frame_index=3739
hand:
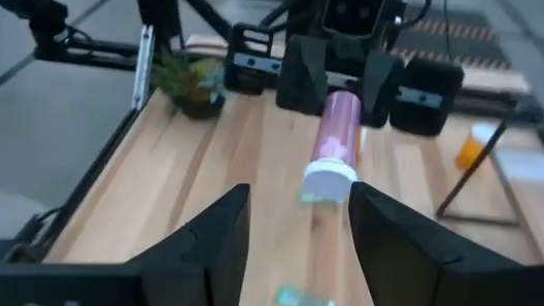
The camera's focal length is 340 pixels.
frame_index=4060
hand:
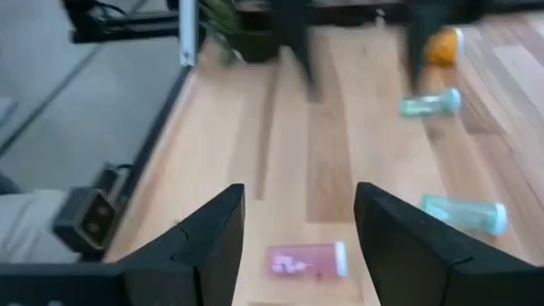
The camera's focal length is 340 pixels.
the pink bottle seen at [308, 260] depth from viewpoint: 28.0 cm
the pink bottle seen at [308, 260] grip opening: 2.7 cm
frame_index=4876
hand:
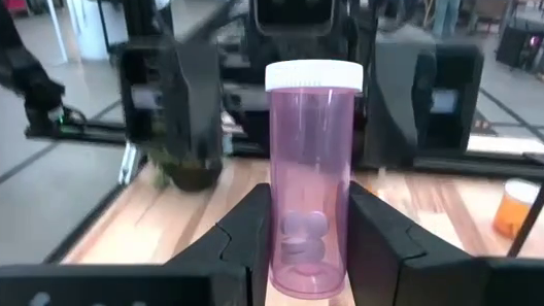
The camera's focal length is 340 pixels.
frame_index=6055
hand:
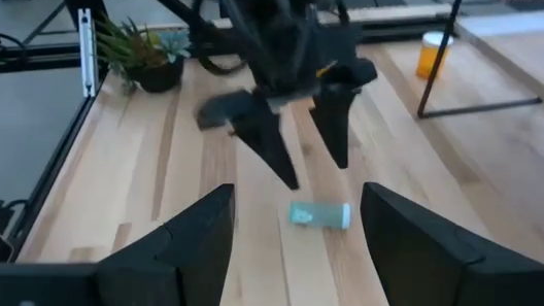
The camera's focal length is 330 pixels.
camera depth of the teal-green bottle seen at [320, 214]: 35.5 cm
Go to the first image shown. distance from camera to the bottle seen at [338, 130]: 17.6 cm
